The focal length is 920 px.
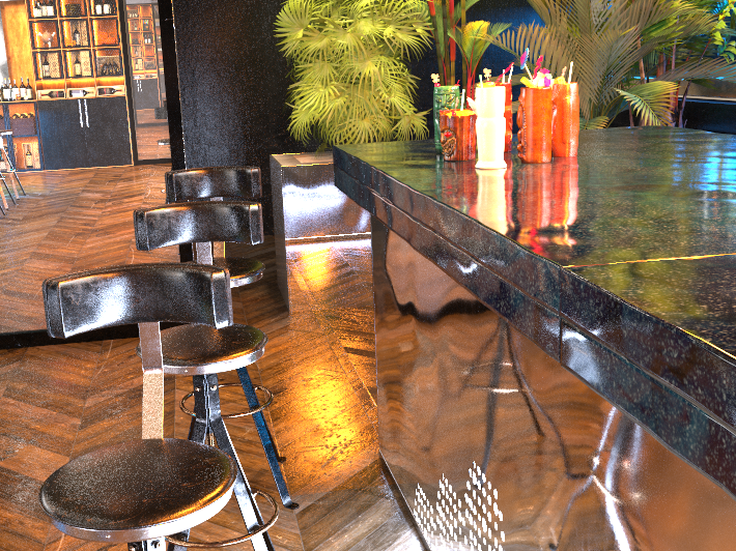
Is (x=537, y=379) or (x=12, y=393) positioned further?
(x=12, y=393)

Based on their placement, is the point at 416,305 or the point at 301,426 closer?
the point at 416,305

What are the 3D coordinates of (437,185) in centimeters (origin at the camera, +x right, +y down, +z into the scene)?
(16, -21, 212)

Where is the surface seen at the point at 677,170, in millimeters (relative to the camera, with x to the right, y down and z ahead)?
(729, -248, 2201)

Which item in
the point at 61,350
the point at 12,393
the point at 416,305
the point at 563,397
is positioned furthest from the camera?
the point at 61,350

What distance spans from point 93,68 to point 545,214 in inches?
143

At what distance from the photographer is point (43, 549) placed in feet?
9.36

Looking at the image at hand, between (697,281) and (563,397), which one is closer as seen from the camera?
(697,281)

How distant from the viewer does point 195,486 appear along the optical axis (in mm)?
1457

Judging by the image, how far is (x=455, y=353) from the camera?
228 centimetres

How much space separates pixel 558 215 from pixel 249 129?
20.4ft

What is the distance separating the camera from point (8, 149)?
15.5 feet

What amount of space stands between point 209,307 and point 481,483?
881 mm

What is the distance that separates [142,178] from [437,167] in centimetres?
282

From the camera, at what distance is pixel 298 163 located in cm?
539

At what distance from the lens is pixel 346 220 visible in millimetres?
5387

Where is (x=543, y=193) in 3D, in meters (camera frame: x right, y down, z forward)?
(0.37, -0.17, 1.94)

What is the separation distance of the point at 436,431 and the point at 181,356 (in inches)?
31.0

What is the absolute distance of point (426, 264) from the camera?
8.19 feet

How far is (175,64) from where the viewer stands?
15.7 feet

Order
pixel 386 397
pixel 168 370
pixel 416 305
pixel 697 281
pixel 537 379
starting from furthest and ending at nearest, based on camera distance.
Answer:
pixel 386 397 > pixel 416 305 > pixel 168 370 > pixel 537 379 > pixel 697 281

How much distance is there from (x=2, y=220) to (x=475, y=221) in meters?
3.81

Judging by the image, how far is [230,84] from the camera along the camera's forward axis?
7539mm
